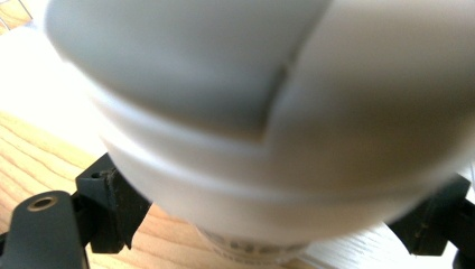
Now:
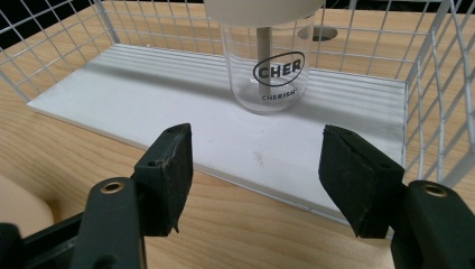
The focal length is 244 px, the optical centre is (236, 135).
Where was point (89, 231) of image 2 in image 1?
on the gripper
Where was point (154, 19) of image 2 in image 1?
out of view
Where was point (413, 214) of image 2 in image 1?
on the gripper
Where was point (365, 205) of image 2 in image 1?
on the gripper
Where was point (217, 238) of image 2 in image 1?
out of view
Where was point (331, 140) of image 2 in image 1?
on the gripper
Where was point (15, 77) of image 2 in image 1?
out of view
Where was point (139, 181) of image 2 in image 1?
on the gripper
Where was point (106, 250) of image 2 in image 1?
on the gripper
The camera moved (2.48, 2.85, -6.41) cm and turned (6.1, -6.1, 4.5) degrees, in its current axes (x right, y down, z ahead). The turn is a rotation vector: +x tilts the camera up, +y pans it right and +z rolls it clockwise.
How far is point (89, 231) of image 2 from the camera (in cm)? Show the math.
Same point in image 1: it moves with the camera, so can't triangulate
Depth by eye ≈ 5.3 cm
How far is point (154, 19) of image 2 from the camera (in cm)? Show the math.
Same point in image 1: out of view, so can't triangulate
Depth by eye ≈ 45.8 cm
